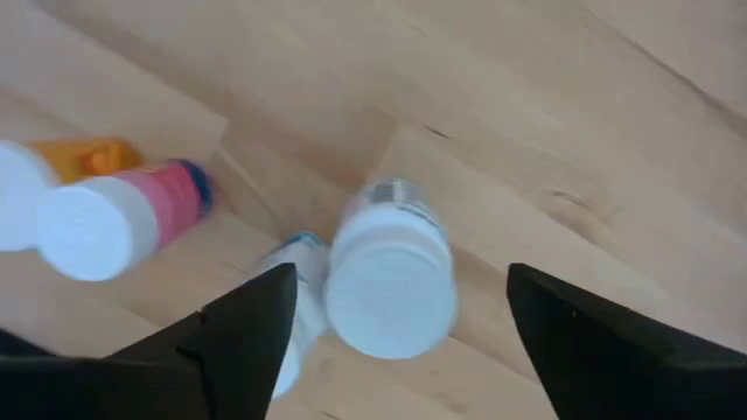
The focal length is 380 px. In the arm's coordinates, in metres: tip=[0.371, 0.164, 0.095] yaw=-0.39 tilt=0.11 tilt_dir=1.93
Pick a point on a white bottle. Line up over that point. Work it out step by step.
White bottle: pixel (390, 293)
Spot straight below the gripper: (407, 258)
Offset right in the picture ≈ -0.006 m
Offset up in the picture ≈ -0.012 m
Picture right, in the arm's axes = (cos(yaw), sin(yaw)) = (cos(-0.39), sin(-0.39)) = (0.925, -0.380)
Picture up, in the arm's axes = (-sin(yaw), cos(yaw)) = (0.380, 0.925)
Move = offset right * picture right + offset up * picture up = -0.006 * (0.925, -0.380) + (-0.012) * (0.380, 0.925) = (-0.010, -0.009) m
New position = tip + move = (0.371, 0.164) + (-0.010, -0.009) = (0.361, 0.155) m
Length of the move = sqrt((-0.010)^2 + (-0.009)^2) = 0.013 m
Lined up before moving (within 0.02 m)? 0.013 < 0.02, so yes
